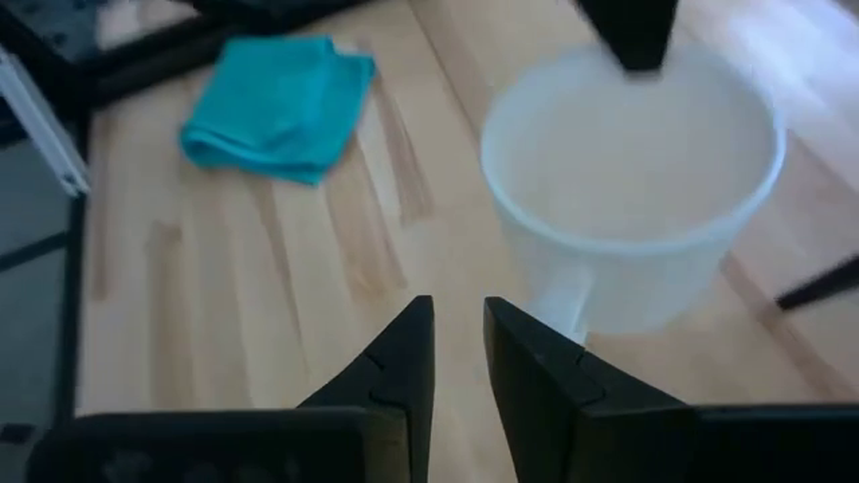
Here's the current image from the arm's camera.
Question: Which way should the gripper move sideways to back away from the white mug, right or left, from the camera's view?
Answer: Left

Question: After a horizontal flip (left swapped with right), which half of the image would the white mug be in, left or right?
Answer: Left

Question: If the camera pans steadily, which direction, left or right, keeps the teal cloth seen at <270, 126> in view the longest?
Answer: Left

